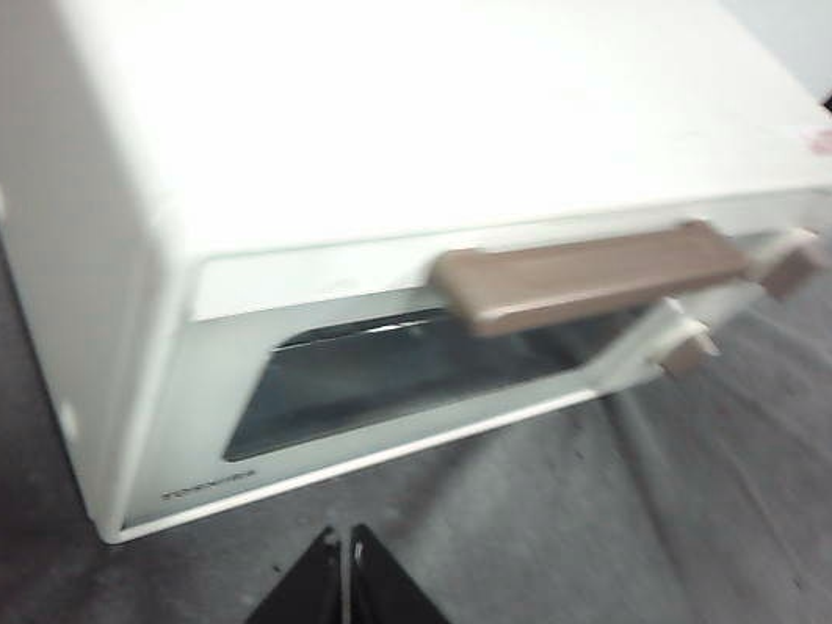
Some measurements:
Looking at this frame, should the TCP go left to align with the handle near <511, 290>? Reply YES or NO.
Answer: NO.
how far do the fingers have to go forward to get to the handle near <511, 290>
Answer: Around 0.098 meters.
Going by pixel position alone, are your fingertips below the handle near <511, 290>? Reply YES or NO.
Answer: YES.
